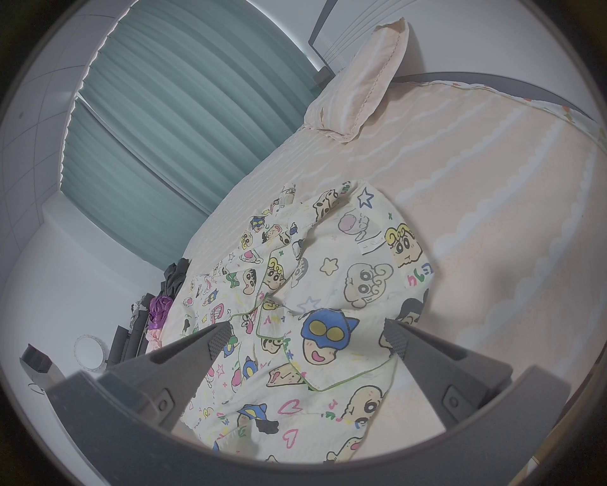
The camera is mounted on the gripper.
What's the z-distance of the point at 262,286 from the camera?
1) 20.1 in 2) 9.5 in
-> 2
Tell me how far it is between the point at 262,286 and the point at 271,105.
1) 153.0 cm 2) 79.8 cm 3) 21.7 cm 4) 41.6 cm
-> 1
